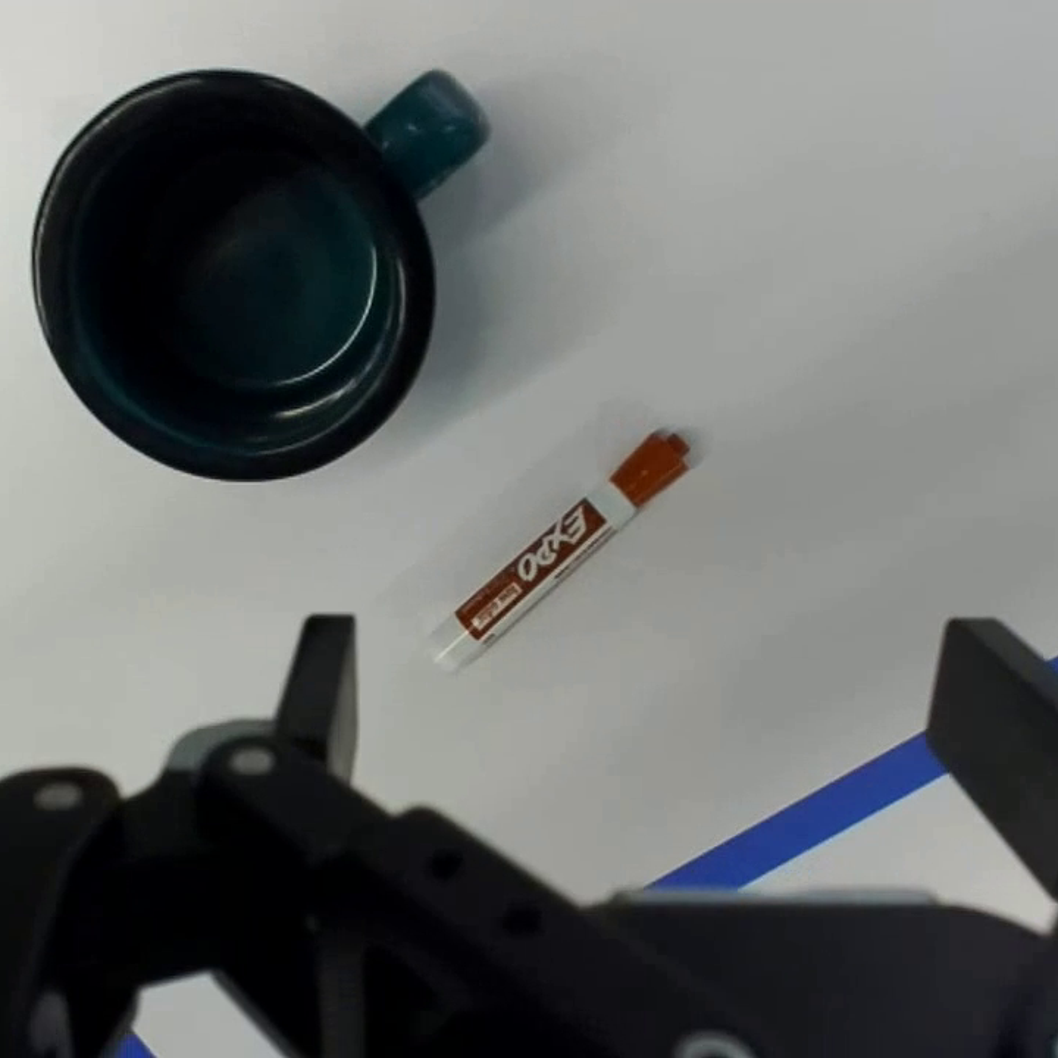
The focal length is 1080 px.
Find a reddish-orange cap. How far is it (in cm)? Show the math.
Position in the image: (650, 468)
Endpoints: (624, 495), (682, 438)
Span in the image = sqrt((682 - 624)**2 + (495 - 438)**2) = 81 px
True span ~ 2.9 cm
Distance from the camera = focal length * true span / span in the image = 1080 * 2.9 / 81 = 38.7 cm
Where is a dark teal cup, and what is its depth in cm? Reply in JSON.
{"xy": [232, 252], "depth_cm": 35.7}
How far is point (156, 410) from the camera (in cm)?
30.3
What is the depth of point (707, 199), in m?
0.380
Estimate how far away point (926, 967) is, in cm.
8.8
